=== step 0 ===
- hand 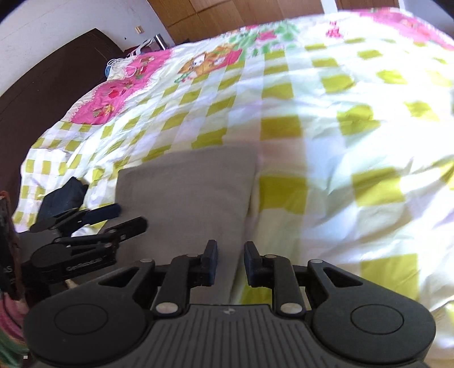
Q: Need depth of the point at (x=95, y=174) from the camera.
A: 471 mm
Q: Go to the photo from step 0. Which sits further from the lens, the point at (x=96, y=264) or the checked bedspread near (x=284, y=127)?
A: the checked bedspread near (x=284, y=127)
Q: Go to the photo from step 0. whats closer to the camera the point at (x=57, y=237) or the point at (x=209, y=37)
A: the point at (x=57, y=237)
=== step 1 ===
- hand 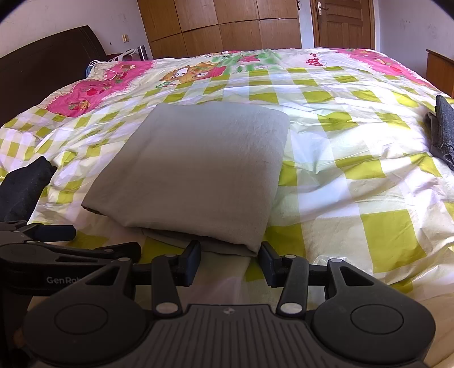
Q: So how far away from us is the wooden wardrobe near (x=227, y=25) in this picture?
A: 1727 mm
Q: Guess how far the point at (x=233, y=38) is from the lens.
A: 1842 mm
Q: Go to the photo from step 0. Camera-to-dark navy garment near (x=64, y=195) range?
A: 434 mm
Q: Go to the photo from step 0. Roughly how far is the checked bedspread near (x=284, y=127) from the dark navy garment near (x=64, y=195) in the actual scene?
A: 540 mm
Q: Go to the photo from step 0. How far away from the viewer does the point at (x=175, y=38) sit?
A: 1959 mm
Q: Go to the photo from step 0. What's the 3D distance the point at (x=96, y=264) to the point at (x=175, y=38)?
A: 2683 mm
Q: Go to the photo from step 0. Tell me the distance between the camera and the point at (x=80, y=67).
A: 955 mm
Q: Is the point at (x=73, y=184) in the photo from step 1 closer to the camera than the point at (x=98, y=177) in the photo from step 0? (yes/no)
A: yes
